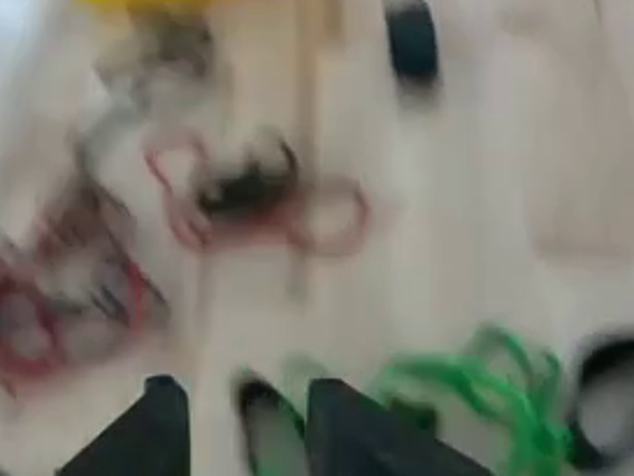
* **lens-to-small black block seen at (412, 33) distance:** 37.1 centimetres.
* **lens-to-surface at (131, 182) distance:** 37.4 centimetres.
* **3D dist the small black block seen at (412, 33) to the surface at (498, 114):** 5.6 centimetres.
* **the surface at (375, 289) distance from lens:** 31.3 centimetres.
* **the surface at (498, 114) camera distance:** 35.9 centimetres.
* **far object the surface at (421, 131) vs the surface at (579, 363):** The surface at (421, 131).
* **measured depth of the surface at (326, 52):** 40.6 centimetres.
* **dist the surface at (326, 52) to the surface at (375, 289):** 15.2 centimetres.
